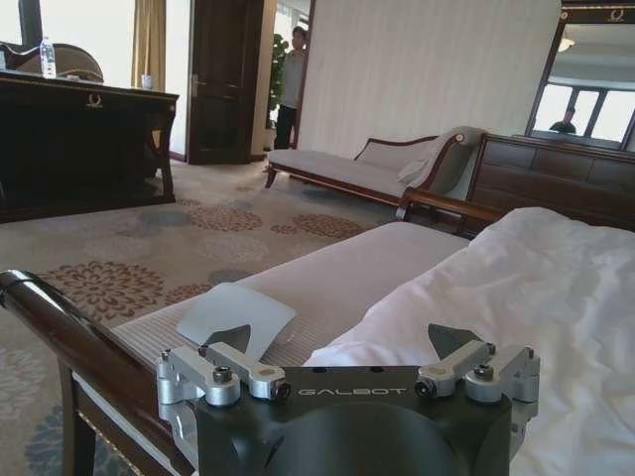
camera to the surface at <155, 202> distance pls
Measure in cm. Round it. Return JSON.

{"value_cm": 287}

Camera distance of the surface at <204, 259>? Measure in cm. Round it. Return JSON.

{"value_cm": 214}

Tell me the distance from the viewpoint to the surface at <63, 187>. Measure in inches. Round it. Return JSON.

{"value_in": 101}

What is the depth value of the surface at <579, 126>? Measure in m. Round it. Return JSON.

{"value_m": 2.99}

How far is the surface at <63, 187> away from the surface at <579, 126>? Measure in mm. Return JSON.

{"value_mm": 3748}

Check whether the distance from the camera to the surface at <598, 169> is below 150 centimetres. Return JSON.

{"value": false}

